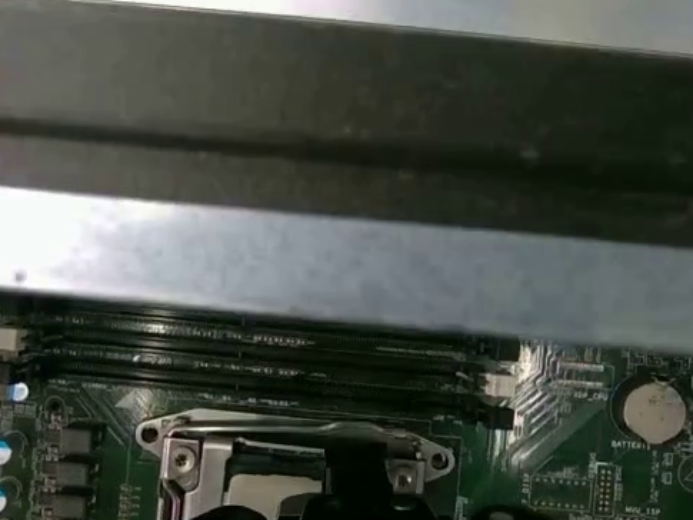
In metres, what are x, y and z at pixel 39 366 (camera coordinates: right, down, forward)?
(-0.096, 0.033, 0.173)

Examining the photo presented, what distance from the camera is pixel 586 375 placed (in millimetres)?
189

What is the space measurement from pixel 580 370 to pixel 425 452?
5.7 centimetres

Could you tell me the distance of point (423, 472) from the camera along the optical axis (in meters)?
0.183

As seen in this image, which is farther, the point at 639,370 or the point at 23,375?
the point at 639,370

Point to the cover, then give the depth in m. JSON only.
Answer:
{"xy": [296, 450], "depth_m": 0.179}

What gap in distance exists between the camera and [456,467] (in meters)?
0.186

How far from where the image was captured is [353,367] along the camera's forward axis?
0.183 meters

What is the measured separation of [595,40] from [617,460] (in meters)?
0.148

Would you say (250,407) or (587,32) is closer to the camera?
(250,407)

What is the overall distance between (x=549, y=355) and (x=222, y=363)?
0.348 ft

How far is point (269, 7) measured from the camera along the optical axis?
0.207 meters

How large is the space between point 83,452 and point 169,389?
33 millimetres

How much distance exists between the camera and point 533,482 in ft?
0.614

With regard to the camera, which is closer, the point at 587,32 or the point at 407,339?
the point at 407,339

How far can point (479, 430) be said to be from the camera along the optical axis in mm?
186

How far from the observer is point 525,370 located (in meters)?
0.188

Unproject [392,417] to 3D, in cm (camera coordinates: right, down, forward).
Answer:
(1.4, 5.0, 18.3)
